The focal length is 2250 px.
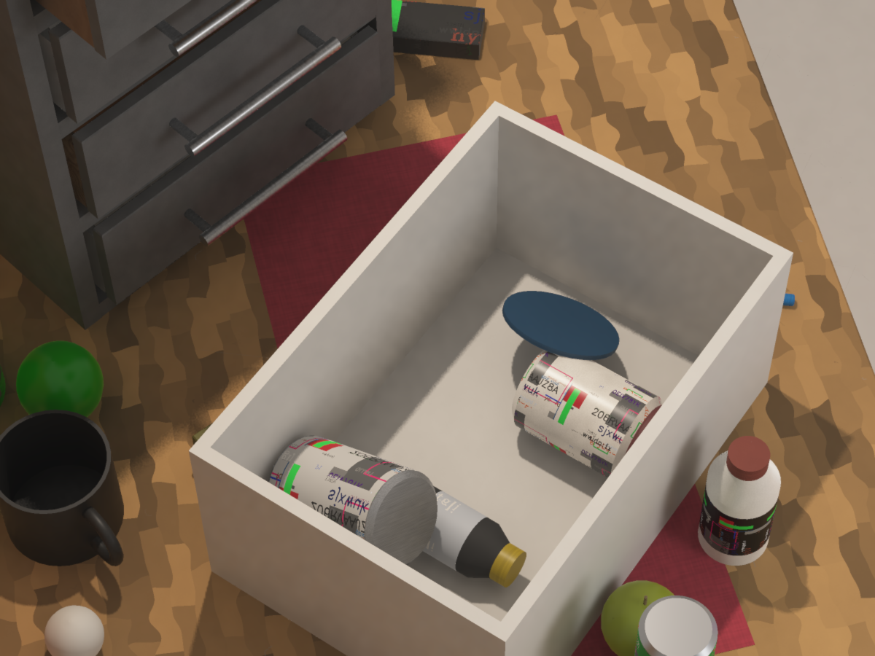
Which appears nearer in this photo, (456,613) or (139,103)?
(456,613)

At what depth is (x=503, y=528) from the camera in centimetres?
169.6

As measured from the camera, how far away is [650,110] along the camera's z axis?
6.350 ft

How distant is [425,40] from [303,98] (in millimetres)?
181

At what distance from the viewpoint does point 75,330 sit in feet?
5.93

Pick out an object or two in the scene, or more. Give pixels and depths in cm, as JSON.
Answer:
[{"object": "mug", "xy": [57, 478], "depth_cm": 172.4}, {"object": "coaster", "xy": [561, 325], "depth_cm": 173.4}]

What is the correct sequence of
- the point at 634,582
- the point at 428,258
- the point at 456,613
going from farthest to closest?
the point at 428,258 > the point at 634,582 > the point at 456,613

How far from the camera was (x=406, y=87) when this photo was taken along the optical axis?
1.95 metres

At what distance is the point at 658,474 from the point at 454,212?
272 millimetres

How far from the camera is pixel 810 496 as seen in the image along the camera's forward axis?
1713mm

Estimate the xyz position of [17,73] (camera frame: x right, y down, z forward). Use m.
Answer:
(-0.292, -0.177, 1.563)

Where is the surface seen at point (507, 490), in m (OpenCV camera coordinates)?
(0.054, 0.124, 1.715)

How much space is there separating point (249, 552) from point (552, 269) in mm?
374

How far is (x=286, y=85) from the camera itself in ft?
5.65

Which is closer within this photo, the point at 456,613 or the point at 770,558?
the point at 456,613

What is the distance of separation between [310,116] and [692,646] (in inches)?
23.18

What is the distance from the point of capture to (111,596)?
5.477ft

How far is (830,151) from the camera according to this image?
2860 mm
